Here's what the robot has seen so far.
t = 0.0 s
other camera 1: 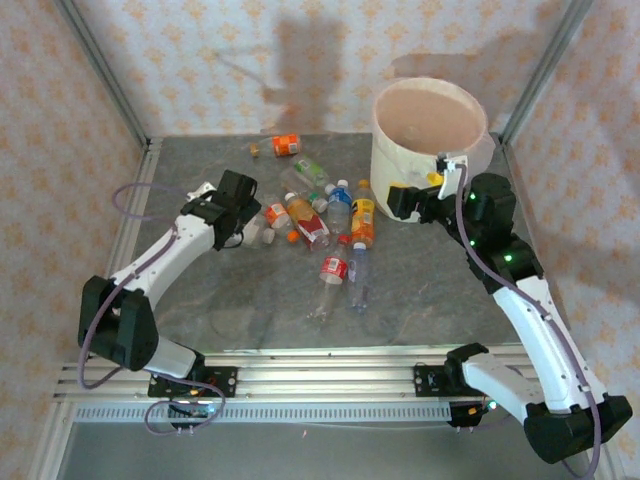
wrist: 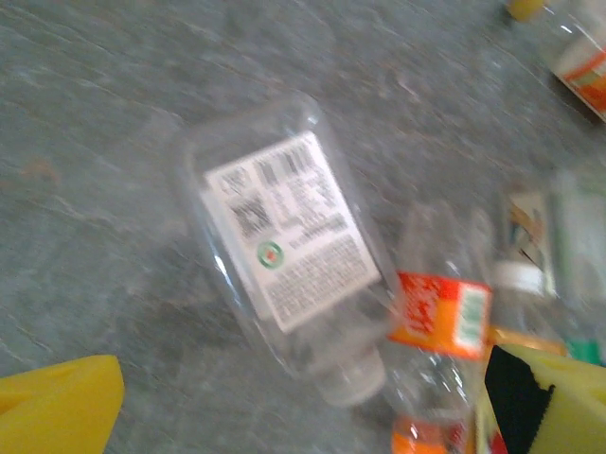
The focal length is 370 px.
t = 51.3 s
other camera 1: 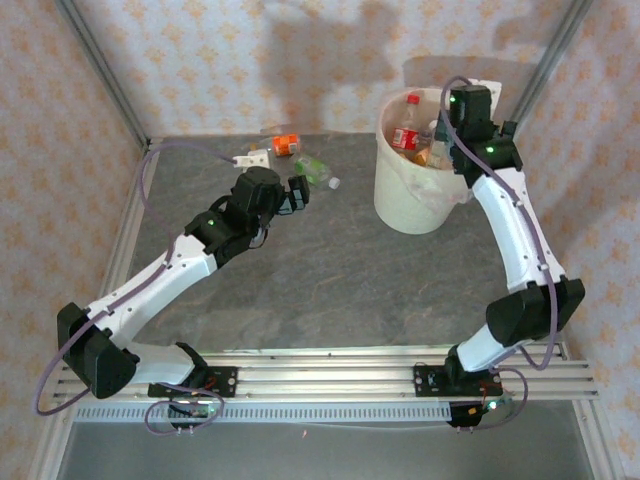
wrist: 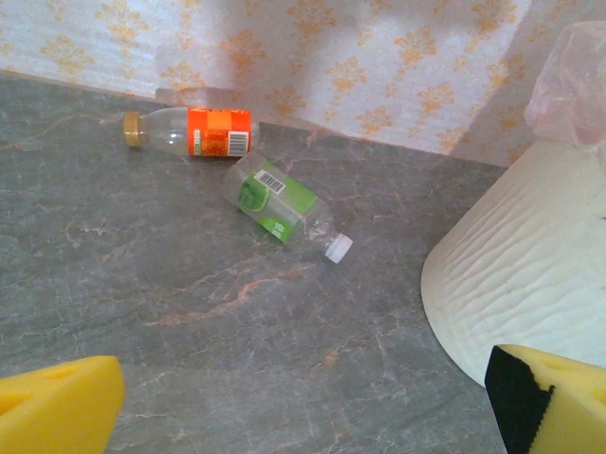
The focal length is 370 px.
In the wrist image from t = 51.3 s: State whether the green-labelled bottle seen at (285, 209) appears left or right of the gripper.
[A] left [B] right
[A]
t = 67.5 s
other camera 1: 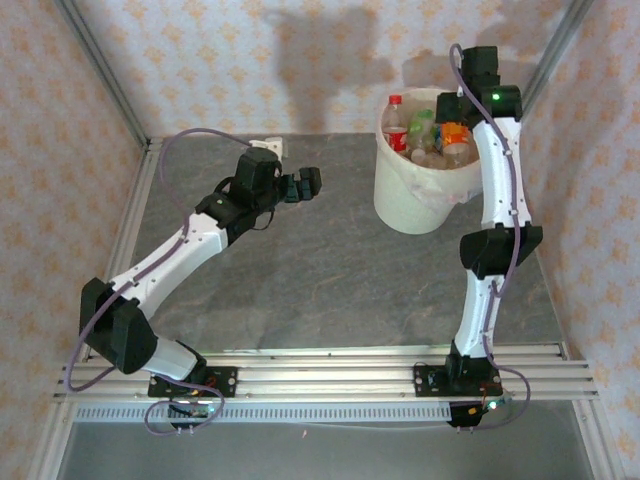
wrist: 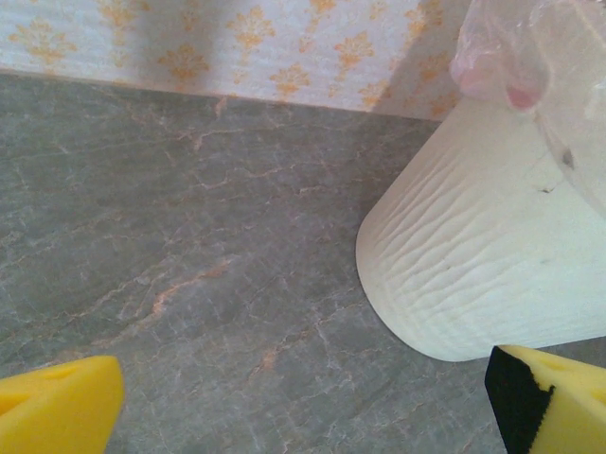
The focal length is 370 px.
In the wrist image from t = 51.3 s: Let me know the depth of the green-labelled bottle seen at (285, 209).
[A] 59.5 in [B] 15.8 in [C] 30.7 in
[B]
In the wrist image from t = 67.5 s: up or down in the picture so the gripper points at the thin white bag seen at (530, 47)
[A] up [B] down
[A]
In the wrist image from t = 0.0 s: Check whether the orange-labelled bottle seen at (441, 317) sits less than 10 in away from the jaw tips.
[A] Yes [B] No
[A]
